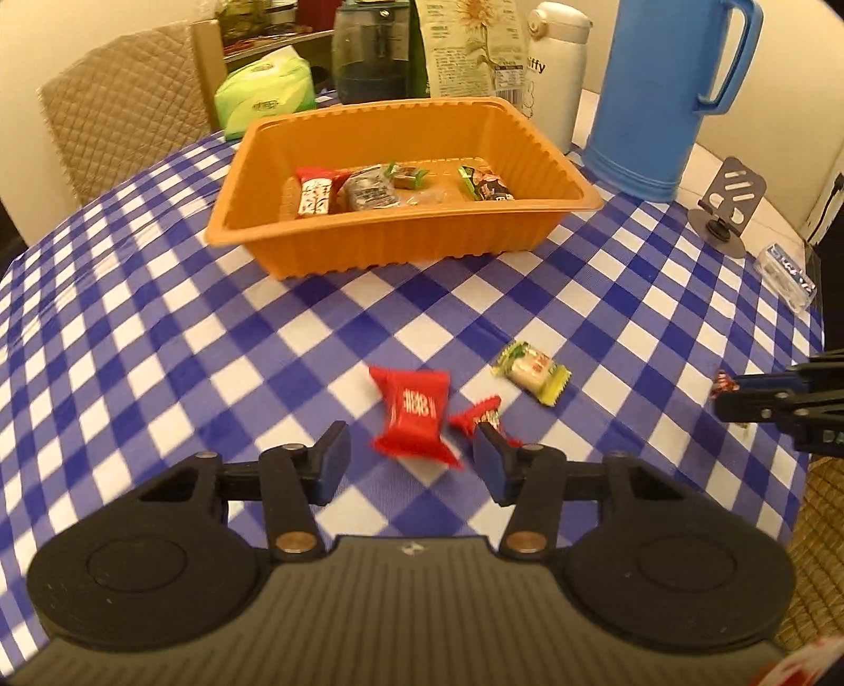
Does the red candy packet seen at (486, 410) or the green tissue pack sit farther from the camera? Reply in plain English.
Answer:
Probably the green tissue pack.
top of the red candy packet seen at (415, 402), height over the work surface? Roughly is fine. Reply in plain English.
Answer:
Its top is 30 millimetres up.
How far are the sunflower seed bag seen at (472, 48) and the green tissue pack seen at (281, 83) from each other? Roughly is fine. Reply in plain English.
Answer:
My estimate is 247 millimetres.
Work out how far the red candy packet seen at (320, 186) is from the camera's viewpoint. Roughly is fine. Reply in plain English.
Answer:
Roughly 297 millimetres.
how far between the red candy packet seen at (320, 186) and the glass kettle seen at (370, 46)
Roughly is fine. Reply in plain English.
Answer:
I'd say 254 millimetres.
